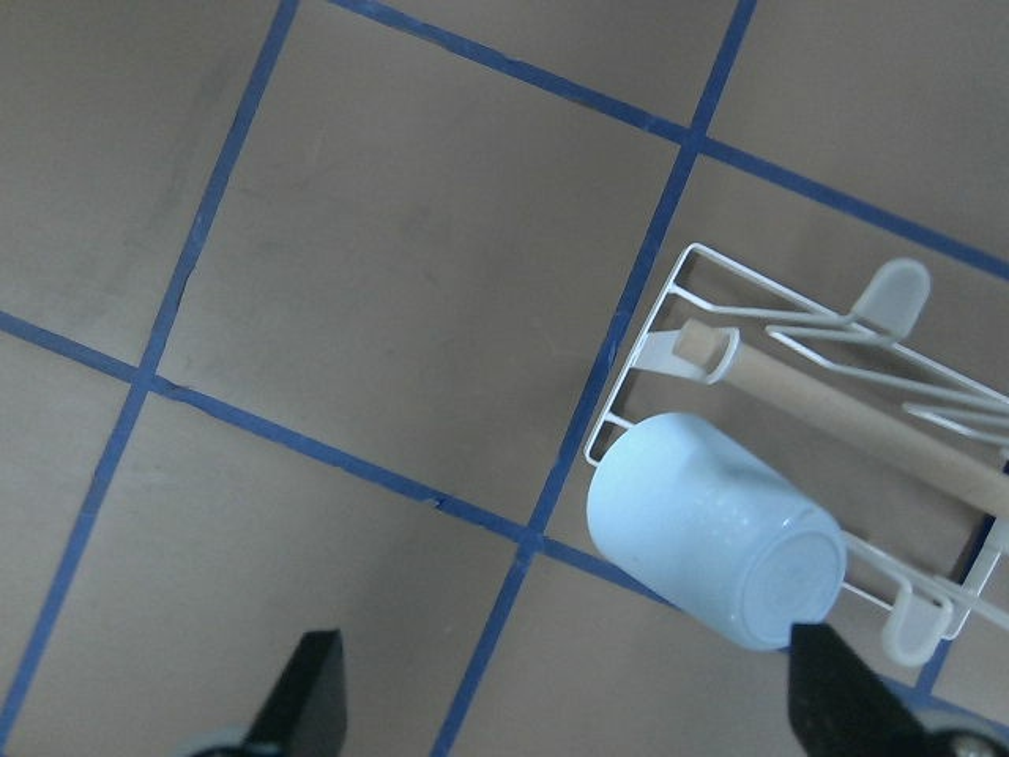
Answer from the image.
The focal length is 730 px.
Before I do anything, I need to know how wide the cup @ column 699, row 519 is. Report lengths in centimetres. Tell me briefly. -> The cup @ column 699, row 519 has a width of 6.5 centimetres.
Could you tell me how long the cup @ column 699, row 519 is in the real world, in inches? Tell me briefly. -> Measured end to end, the cup @ column 699, row 519 is approximately 4.1 inches.
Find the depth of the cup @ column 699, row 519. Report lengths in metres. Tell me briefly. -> The estimated depth of the cup @ column 699, row 519 from the camera is 0.273 metres.
